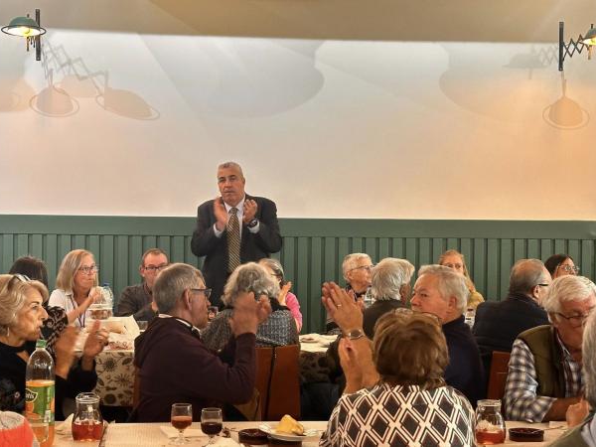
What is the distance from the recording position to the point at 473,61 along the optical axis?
8989mm

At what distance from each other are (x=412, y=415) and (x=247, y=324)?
135cm

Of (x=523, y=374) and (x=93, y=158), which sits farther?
(x=93, y=158)

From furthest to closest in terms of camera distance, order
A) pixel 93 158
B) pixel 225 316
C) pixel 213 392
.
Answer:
1. pixel 93 158
2. pixel 225 316
3. pixel 213 392

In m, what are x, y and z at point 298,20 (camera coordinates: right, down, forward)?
(0.00, -1.92, 8.82)

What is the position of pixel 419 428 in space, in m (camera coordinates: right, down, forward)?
(0.35, 0.59, 2.72)

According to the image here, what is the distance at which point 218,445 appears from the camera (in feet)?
9.87

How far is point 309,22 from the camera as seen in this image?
8827 mm

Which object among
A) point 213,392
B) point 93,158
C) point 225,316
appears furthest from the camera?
point 93,158

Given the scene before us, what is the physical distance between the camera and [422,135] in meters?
8.92

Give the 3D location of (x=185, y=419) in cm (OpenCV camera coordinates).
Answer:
(-38, 66, 311)

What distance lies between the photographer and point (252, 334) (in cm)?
389

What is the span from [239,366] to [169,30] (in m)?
5.50

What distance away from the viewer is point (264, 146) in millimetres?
8752

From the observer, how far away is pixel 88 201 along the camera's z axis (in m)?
8.60

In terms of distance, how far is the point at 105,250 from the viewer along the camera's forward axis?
28.1 ft

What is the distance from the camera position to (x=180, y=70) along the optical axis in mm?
8660

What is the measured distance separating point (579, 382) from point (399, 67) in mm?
5498

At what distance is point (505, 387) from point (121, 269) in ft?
17.0

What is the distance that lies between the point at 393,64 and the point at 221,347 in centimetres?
489

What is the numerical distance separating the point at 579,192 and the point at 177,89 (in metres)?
3.96

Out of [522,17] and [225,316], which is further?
[522,17]
